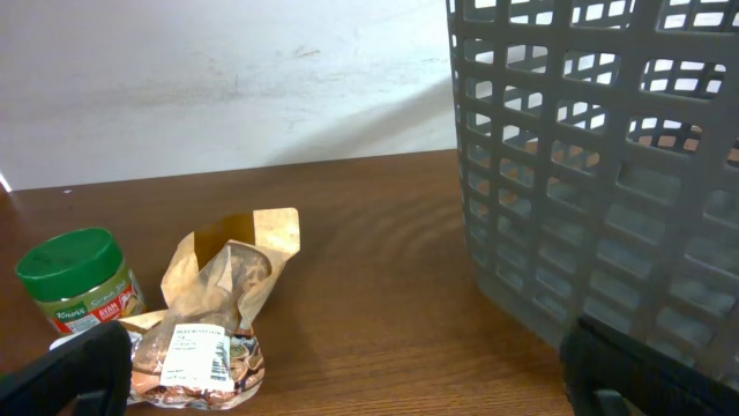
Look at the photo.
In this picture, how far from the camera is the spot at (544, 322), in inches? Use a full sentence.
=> The depth of the spot at (544, 322) is 11.0 in.
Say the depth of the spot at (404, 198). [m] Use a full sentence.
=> Measured from the camera, the spot at (404, 198) is 0.502 m away.
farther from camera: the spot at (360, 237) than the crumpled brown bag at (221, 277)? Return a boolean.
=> True
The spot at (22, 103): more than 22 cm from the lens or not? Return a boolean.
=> True
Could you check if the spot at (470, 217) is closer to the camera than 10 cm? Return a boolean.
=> False
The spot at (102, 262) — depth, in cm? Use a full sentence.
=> Measured from the camera, the spot at (102, 262) is 29.4 cm away.
